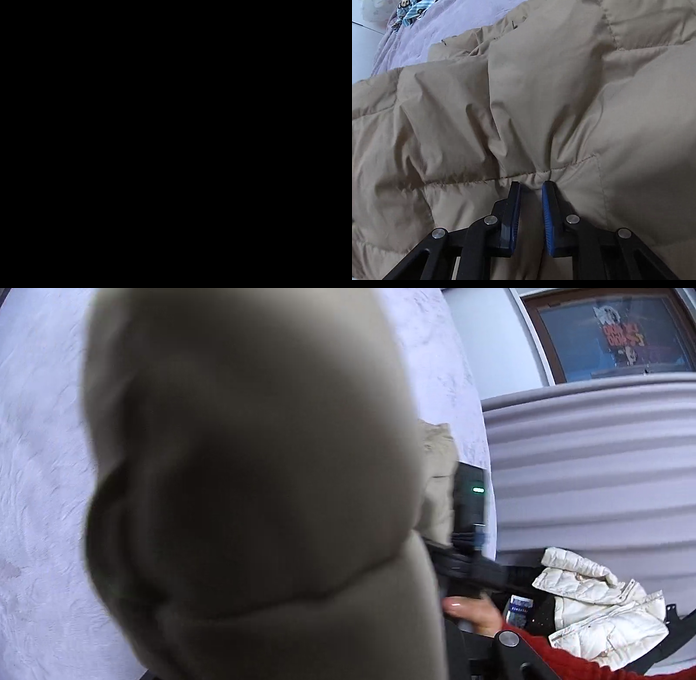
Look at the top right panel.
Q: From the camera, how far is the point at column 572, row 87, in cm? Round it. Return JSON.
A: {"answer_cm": 9}
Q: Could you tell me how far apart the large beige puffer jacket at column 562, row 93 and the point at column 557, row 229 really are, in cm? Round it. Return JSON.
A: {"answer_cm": 7}
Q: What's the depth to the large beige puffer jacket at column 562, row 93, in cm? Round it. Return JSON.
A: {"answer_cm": 9}
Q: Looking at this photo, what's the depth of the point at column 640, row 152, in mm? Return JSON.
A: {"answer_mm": 68}
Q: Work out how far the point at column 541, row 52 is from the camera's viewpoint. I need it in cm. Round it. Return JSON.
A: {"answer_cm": 10}
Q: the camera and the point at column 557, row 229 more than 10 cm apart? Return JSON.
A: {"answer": false}
